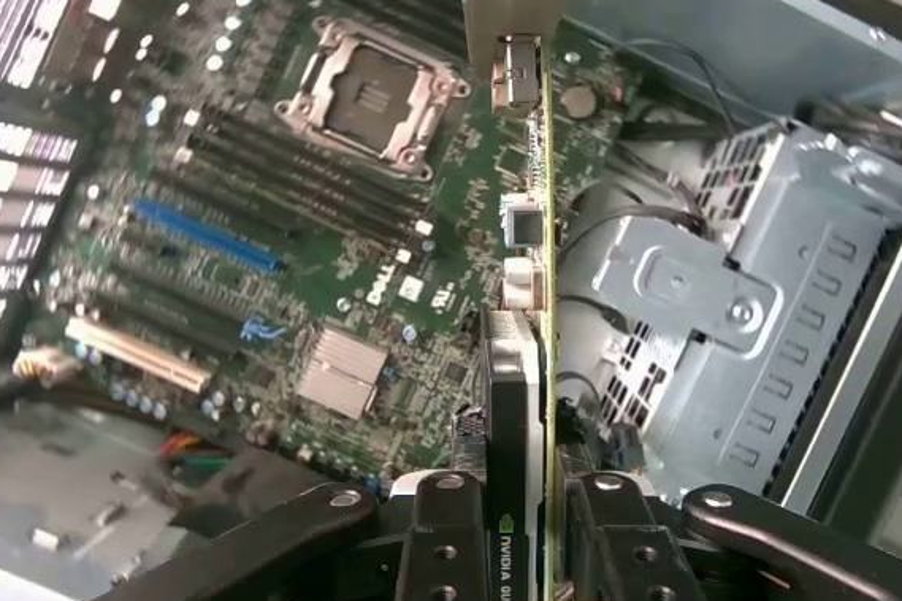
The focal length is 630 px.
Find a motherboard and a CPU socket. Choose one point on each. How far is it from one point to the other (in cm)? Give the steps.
Motherboard: pixel (270, 273), depth: about 37.8 cm
CPU socket: pixel (371, 99), depth: about 37.4 cm
Offset in the image plane: about 12.2 cm
Depth offset = 37.8 - 37.4 = 0.4 cm
Total distance = sqrt(offset in the image plane^2 + depth offset^2) = sqrt(12.2^2 + 0.4^2) = 12.2 cm
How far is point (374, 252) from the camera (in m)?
0.377
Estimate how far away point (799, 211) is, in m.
0.305
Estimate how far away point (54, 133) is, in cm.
34.0
